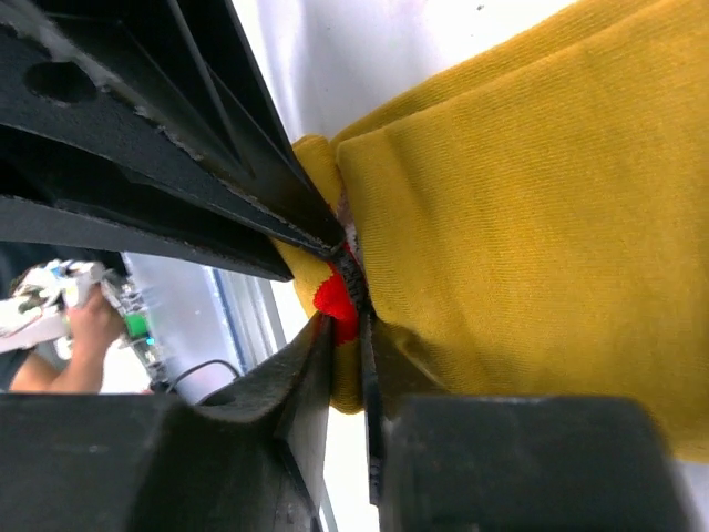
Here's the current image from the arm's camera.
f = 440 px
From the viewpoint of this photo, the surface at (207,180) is 0.09 m away.
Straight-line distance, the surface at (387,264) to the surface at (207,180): 0.05 m.
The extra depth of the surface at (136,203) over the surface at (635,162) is 0.03 m.
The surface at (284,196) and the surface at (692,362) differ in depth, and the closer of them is the surface at (692,362).
